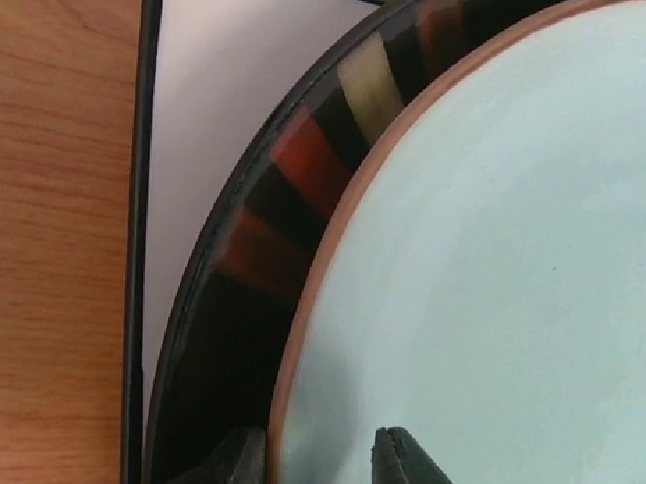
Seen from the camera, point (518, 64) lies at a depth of 4 in.
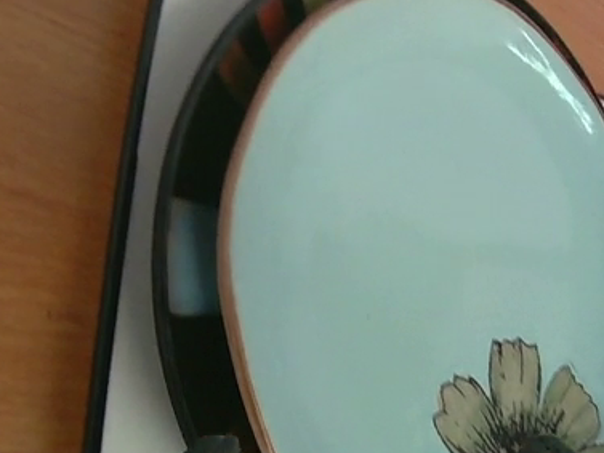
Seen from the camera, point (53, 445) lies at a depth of 6 in.
